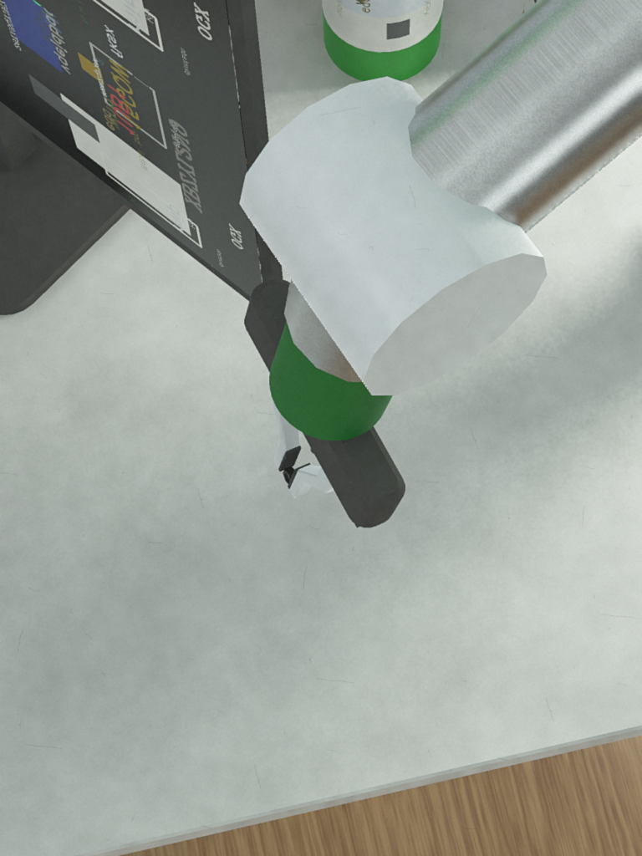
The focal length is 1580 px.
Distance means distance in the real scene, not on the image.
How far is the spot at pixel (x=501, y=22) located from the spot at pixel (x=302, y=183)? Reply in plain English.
Straight-line distance, the spot at pixel (x=501, y=22) to the spot at pixel (x=302, y=183): 0.598 meters.
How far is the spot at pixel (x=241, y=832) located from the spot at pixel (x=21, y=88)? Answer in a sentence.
Between the spot at pixel (x=241, y=832) and the spot at pixel (x=21, y=88), the distance is 1.050 meters.
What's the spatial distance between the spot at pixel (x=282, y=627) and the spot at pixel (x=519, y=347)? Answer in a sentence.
A string stretched from the spot at pixel (x=282, y=627) to the spot at pixel (x=519, y=347) would measure 0.255 meters.
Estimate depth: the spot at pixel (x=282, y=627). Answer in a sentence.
Along the camera's viewing axis, the spot at pixel (x=282, y=627) is 1.022 meters out.
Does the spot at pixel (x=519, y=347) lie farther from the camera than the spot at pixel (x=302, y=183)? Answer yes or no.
yes
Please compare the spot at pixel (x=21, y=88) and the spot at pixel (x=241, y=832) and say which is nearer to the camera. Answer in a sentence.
Of the spot at pixel (x=241, y=832) and the spot at pixel (x=21, y=88), the one nearer the lens is the spot at pixel (x=21, y=88).
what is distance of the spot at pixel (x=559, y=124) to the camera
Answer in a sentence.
The distance from the camera to the spot at pixel (x=559, y=124) comes out to 0.633 meters.
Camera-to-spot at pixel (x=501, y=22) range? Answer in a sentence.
The spot at pixel (x=501, y=22) sits 1.192 meters from the camera.
